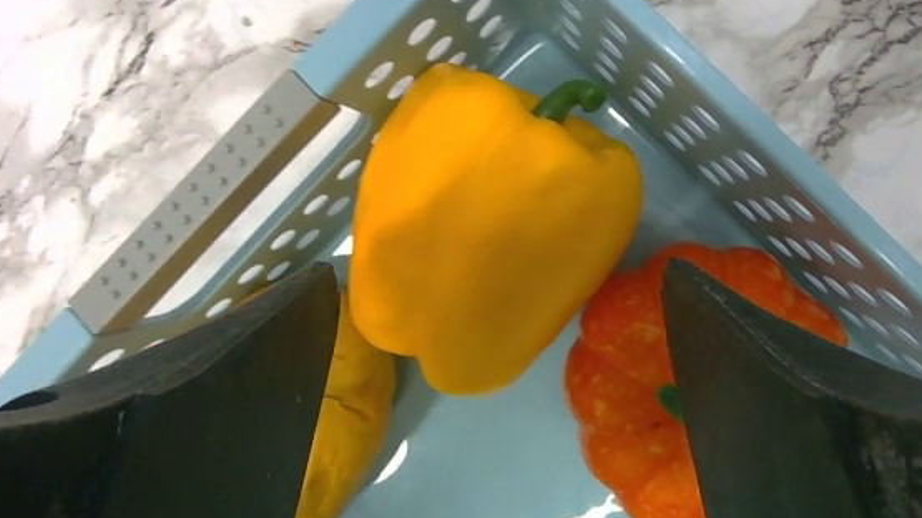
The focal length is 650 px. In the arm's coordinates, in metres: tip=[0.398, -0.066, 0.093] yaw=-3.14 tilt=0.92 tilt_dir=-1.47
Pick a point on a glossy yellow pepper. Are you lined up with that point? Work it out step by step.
Glossy yellow pepper: at (495, 213)
Spot straight below the gripper: (503, 274)
Error right in the picture ≈ -0.001 m
Error up in the picture ≈ 0.015 m
Picture right, in the arm's axes = (cos(yaw), sin(yaw)) = (cos(-3.14), sin(-3.14)) = (-1.000, -0.002)
Picture up, in the arm's axes = (-sin(yaw), cos(yaw)) = (0.002, -1.000)
Move = error right × picture right + error up × picture up = -0.001 × (-1.000, -0.002) + 0.015 × (0.002, -1.000) = (0.001, -0.015) m
New position = tip + move = (0.398, -0.066) + (0.001, -0.015) = (0.399, -0.081) m
Length of the move = √(0.001² + (-0.015)²) = 0.015 m
Lined up (within 0.02 m)? 0.015 < 0.02, so yes
